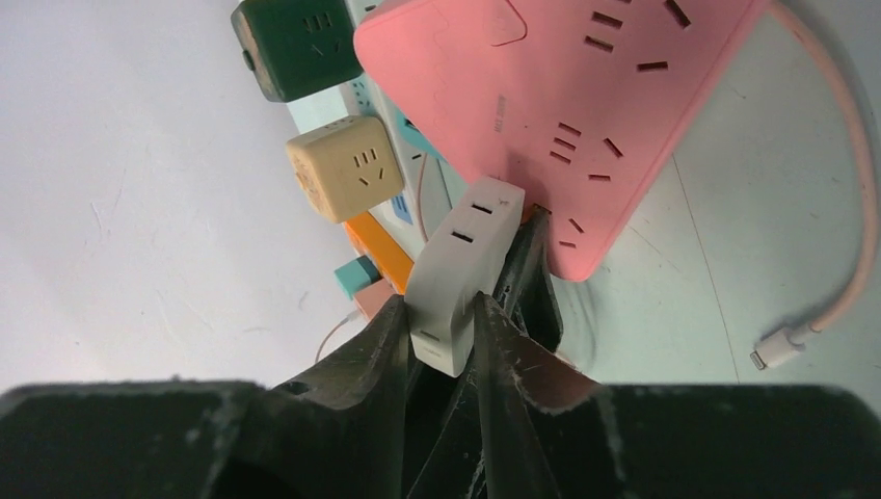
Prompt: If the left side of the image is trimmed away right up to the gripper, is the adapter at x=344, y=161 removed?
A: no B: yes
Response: B

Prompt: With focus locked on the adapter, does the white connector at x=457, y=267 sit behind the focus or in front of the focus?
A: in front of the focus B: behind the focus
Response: A

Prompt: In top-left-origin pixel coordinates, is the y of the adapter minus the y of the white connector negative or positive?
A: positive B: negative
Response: B

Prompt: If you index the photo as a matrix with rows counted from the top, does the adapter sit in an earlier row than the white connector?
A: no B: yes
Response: B

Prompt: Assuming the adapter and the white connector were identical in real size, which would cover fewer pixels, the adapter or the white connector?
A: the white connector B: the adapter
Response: B

